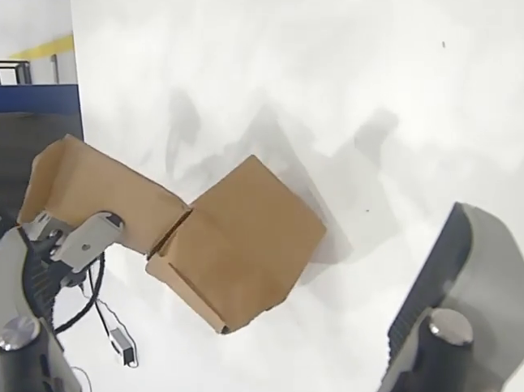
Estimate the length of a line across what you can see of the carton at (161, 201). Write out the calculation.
Physical size ~ 19.6 cm
Edges: (55, 142), (297, 278)
Apparent size = sqrt((297 - 55)**2 + (278 - 142)**2) = 278 px
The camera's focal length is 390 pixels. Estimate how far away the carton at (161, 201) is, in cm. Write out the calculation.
Distance from the camera = focal length * physical size / apparent size = 390 * 19.6 / 278 = 27.5 cm
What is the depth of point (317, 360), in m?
0.33
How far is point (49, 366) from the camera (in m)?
0.07
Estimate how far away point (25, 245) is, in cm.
10.5
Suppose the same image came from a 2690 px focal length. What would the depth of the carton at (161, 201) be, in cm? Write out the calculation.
Distance from the camera = focal length * physical size / apparent size = 2690 * 19.6 / 278 = 189.7 cm
